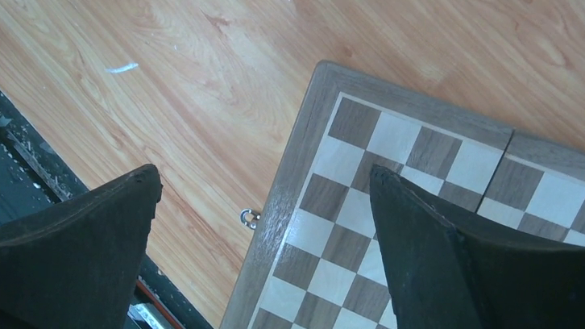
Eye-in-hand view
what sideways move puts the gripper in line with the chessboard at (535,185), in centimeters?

18.6cm right

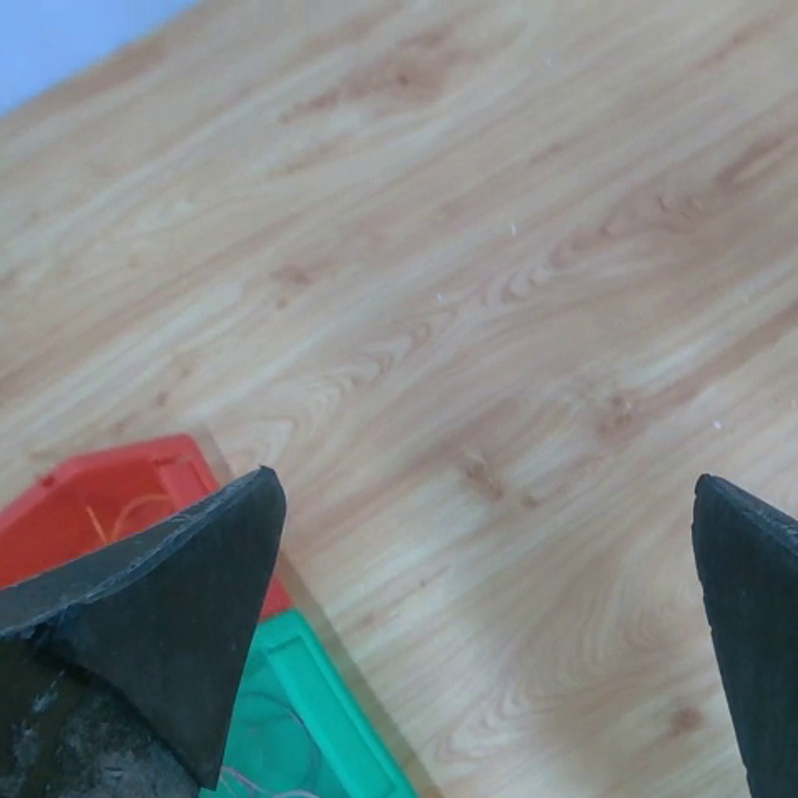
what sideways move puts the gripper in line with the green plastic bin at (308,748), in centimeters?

9.6cm left

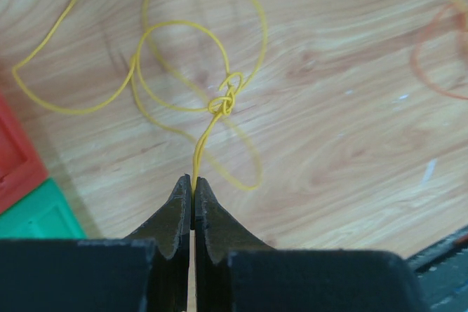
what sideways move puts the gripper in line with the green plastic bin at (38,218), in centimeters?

9.0cm left

